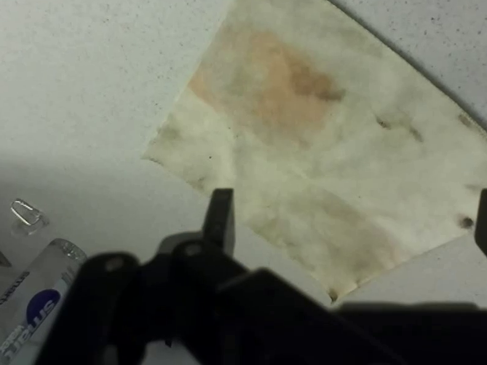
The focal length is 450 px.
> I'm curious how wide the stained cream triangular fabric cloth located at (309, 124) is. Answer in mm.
284 mm
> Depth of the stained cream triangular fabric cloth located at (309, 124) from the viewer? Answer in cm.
40.6 cm
